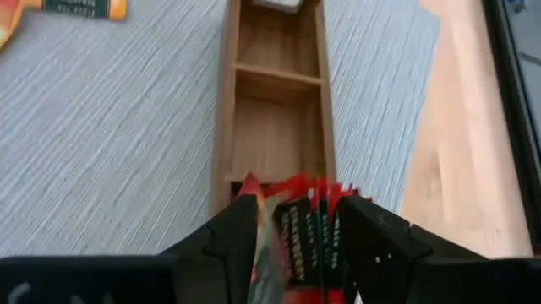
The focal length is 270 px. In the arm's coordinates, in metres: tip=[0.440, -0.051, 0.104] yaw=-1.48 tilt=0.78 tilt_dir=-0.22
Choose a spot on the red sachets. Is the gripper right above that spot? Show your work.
Red sachets: at (291, 190)
Going straight down, the gripper lands at: (280, 209)
Error right in the image ~ 0.006 m
Error up in the image ~ 0.010 m
Image right, in the arm's axes = (cos(yaw), sin(yaw)) = (cos(-1.48), sin(-1.48)) = (0.091, -0.996)
Image up, in the arm's axes = (-sin(yaw), cos(yaw)) = (0.996, 0.091)
Move = error right * image right + error up * image up = 0.006 * (0.091, -0.996) + 0.010 * (0.996, 0.091) = (0.011, -0.005) m
Target = tip + move = (0.440, -0.051) + (0.011, -0.005) = (0.451, -0.056) m
Distance to move = sqrt(0.011**2 + (-0.005)**2) = 0.012 m
Lined up (within 0.02 m)? 0.012 < 0.02, so yes
